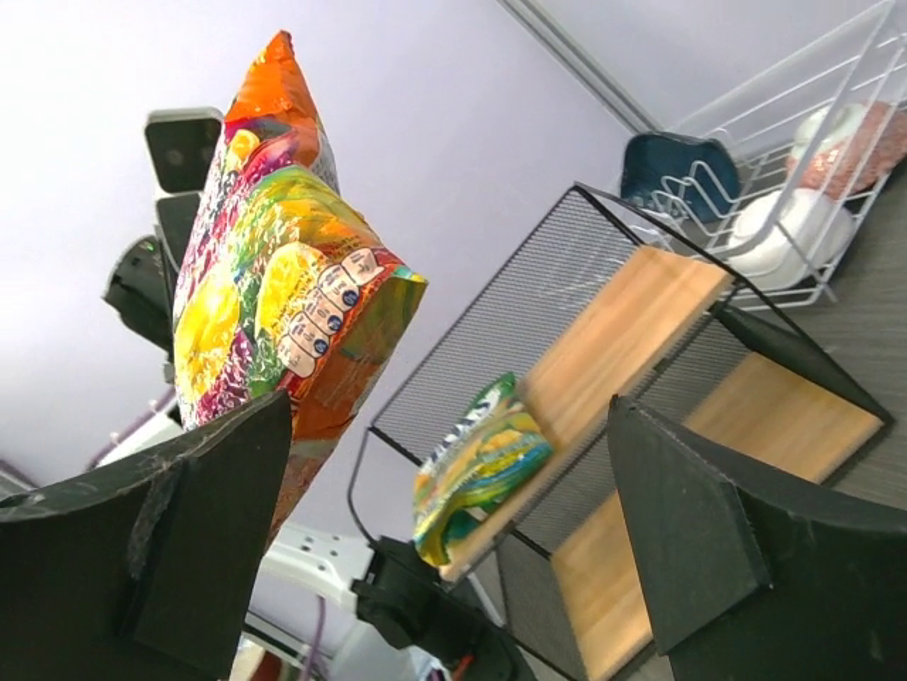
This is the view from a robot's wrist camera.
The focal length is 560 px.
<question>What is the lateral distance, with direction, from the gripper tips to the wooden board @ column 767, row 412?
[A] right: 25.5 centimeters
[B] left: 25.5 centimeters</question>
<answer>A</answer>
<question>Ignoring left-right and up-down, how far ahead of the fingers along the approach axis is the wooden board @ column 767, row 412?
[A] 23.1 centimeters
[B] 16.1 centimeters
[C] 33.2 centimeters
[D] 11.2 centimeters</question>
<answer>B</answer>
